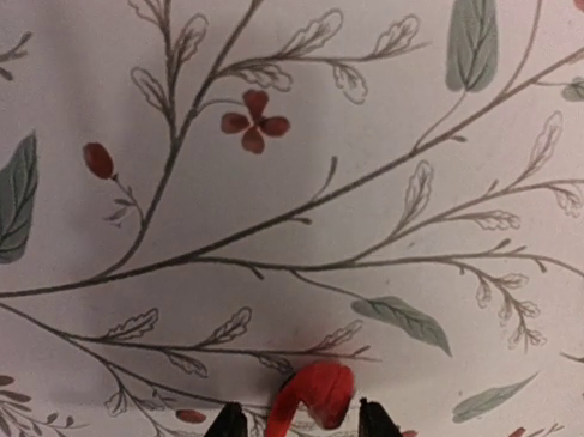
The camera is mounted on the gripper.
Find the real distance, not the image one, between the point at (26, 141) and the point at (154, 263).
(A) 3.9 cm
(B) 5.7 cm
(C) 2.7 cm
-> (A) 3.9 cm
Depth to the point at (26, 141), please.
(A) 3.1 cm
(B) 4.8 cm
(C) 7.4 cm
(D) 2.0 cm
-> (C) 7.4 cm
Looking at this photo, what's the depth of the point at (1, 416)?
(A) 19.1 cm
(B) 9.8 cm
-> (B) 9.8 cm
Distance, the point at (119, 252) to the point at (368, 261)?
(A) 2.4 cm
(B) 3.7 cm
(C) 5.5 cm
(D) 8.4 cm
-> (C) 5.5 cm
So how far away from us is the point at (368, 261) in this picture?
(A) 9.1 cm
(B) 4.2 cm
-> (A) 9.1 cm
